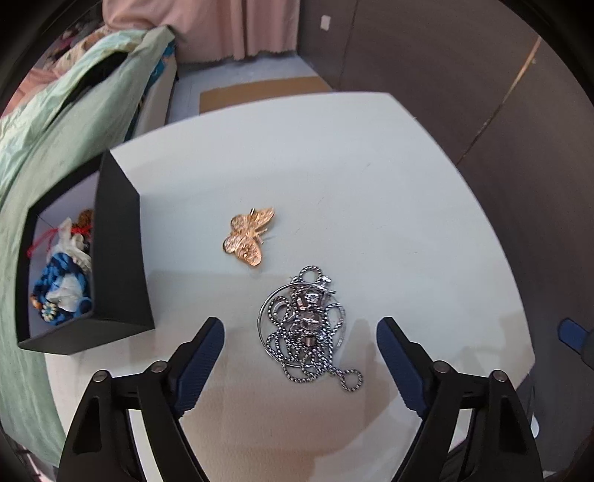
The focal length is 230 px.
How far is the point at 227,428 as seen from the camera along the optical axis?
0.330ft

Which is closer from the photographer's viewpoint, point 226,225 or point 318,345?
point 318,345

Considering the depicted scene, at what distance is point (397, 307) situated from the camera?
133 millimetres

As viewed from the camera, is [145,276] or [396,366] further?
[145,276]

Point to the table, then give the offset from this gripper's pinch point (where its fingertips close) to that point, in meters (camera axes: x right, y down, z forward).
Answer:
[371, 185], offset (0.057, -0.091, 0.035)

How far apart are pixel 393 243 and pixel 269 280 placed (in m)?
0.09

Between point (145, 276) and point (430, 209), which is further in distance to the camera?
point (430, 209)

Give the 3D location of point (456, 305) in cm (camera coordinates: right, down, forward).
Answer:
(11.3, 3.4, 13.4)

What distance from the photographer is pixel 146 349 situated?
0.11 metres

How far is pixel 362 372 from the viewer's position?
0.12 m

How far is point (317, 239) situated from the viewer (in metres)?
0.15

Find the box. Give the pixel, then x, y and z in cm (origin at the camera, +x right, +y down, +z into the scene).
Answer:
(119, 260), at (-10.1, 0.1, 10.0)

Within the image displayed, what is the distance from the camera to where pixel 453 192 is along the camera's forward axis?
16.9cm

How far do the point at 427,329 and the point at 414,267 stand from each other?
0.142ft

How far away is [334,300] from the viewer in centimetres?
13.3

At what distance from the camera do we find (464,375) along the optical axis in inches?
2.44

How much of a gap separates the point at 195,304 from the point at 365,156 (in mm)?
174

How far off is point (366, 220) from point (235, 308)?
4.13 inches

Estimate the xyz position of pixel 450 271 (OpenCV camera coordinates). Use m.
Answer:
(0.112, 0.010, 0.143)
